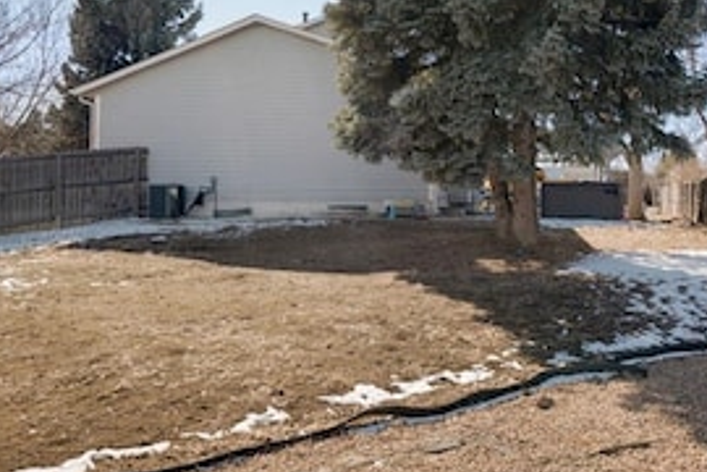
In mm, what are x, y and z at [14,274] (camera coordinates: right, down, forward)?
(-4125, 432, 9724)

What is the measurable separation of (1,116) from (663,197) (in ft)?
72.6

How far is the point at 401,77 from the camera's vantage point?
1113 centimetres

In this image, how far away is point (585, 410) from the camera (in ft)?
14.6

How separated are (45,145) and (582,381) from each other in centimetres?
2405

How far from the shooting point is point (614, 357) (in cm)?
579

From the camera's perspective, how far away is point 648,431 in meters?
4.00

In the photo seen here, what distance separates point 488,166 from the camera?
10099mm

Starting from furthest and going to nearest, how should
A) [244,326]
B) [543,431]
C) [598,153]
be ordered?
[598,153], [244,326], [543,431]

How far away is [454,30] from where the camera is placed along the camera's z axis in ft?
33.8

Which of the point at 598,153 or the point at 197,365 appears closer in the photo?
the point at 197,365

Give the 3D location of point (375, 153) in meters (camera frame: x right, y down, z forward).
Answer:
(0.39, -1.29, 11.33)

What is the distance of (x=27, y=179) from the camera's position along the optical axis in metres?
14.6

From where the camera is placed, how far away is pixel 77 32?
25.9 metres

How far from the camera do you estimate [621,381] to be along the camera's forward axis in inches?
202

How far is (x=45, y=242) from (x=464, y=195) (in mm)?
8866

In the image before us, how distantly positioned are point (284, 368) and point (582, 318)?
3.04 m

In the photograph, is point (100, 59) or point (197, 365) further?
point (100, 59)

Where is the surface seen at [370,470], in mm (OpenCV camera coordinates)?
(104, 1127, 3682)

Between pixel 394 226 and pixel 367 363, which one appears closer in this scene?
pixel 367 363

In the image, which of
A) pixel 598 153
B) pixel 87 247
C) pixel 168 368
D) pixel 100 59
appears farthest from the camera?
pixel 100 59

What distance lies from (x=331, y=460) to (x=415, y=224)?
9.98 meters

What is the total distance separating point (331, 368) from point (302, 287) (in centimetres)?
305
